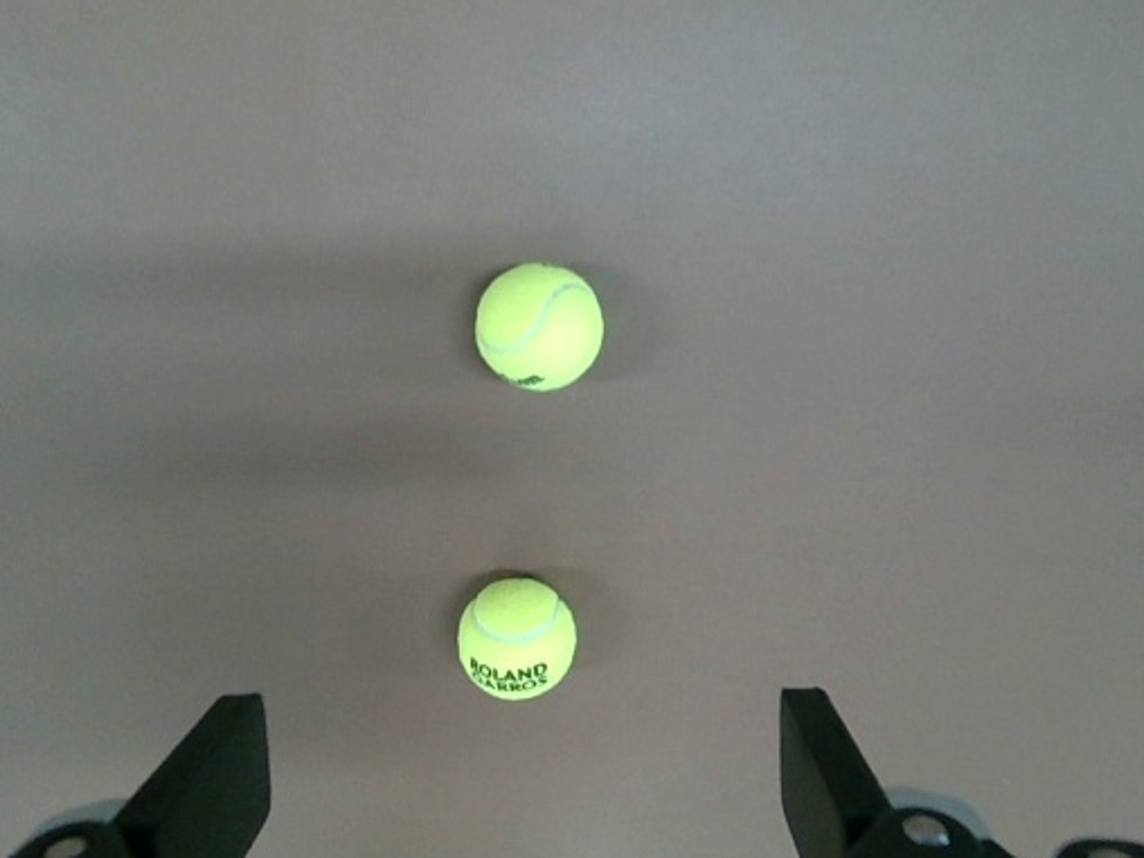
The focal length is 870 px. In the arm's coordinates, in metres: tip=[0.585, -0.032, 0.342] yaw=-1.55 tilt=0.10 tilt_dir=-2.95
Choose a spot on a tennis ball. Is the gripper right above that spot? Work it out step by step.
Tennis ball: at (539, 316)
Going straight down, the gripper lands at: (545, 378)
Gap right in the picture ~ -0.003 m
Gap up in the picture ~ 0.034 m
Picture right, in the arm's axes = (cos(yaw), sin(yaw)) = (cos(-1.55), sin(-1.55)) = (0.021, -1.000)
Picture up, in the arm's axes = (-sin(yaw), cos(yaw)) = (1.000, 0.021)
Move = gap right * picture right + gap up * picture up = -0.003 * (0.021, -1.000) + 0.034 * (1.000, 0.021) = (0.034, 0.004) m
New position = tip + move = (0.585, -0.032) + (0.034, 0.004) = (0.619, -0.028) m
Distance to move = sqrt(0.034**2 + 0.004**2) = 0.034 m
Lined up (within 0.02 m)? 0.034 >= 0.02, so no
